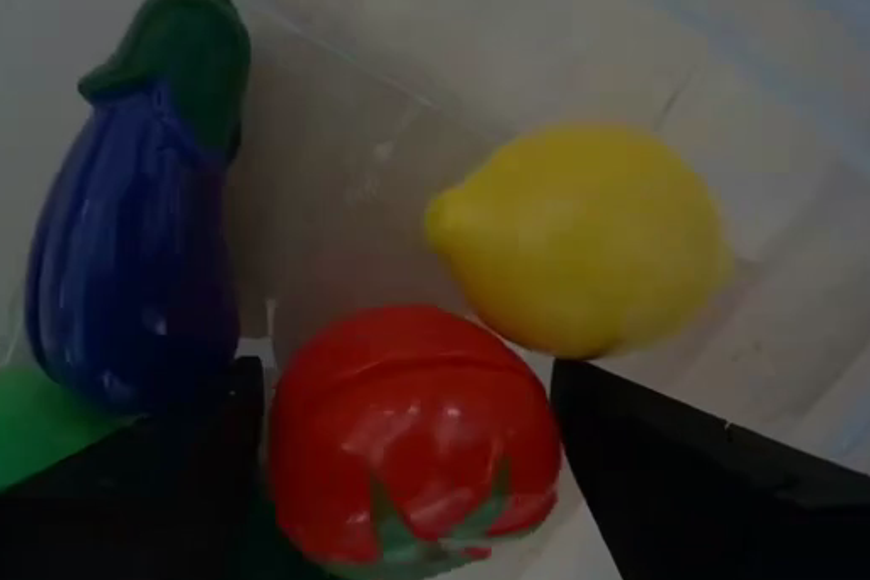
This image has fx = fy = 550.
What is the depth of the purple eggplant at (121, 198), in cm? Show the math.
Real span ~ 2.7 cm
Opposite edges: (48, 196), (221, 203)
Span in pixels = sqrt((221 - 48)**2 + (203 - 196)**2) = 173 px
Depth = focal length * real span / span in pixels = 550 * 2.7 / 173 = 8.6 cm
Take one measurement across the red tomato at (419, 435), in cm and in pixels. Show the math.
Real span ~ 4.7 cm
Opposite edges: (269, 486), (544, 394)
Span in pixels = sqrt((544 - 269)**2 + (486 - 394)**2) = 290 px
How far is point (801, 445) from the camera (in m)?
0.167
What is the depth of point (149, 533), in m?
0.062
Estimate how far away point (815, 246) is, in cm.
14.3
